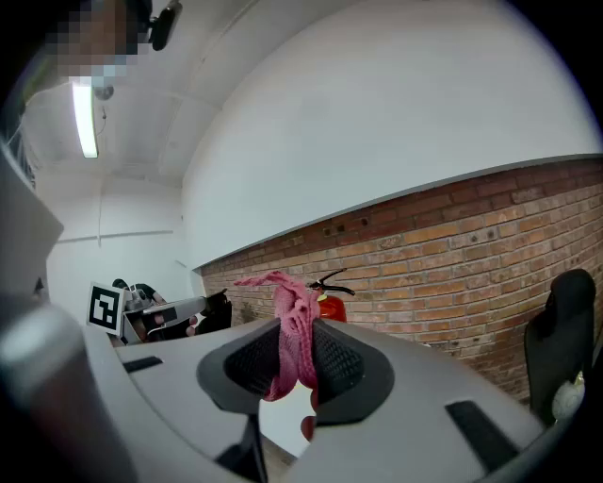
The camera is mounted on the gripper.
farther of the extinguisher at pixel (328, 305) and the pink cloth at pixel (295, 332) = the extinguisher
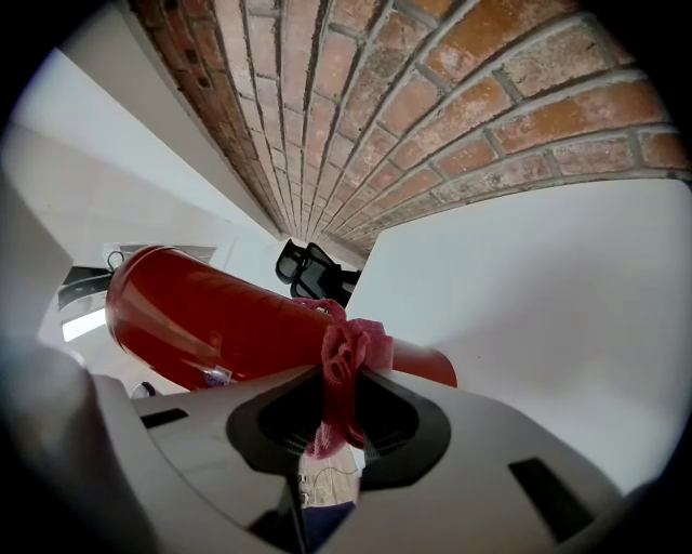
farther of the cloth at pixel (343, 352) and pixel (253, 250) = pixel (253, 250)
